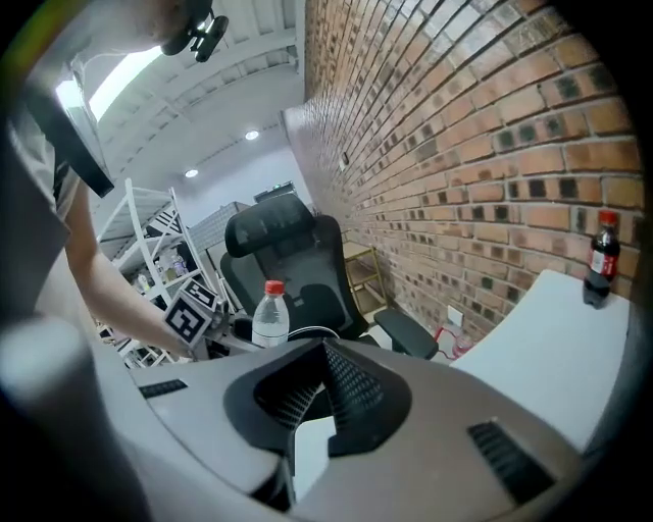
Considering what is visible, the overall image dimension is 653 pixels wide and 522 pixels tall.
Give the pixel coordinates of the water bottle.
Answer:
(271, 315)

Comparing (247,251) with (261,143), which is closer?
(247,251)

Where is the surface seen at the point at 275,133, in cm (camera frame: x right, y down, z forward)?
(-151.0, -398.9, 390.4)

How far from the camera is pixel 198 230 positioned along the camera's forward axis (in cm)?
238.0

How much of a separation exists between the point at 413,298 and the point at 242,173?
17.171ft

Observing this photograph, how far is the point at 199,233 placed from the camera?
7.827ft

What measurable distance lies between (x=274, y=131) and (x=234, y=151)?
4.696ft

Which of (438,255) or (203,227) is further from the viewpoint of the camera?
(203,227)

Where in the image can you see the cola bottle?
(603, 260)

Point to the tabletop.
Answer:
(530, 327)

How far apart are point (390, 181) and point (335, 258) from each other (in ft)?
1.712

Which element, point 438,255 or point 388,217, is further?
point 388,217

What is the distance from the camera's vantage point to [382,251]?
1.197 m

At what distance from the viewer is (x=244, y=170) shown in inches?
157.73

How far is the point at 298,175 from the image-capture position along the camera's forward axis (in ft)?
14.044

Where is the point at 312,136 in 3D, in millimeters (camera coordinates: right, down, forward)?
(-147, -1587, 1654)

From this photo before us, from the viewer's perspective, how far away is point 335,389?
85mm

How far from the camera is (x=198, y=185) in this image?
3.815 meters

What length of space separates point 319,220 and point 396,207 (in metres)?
0.472

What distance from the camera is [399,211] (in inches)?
29.92
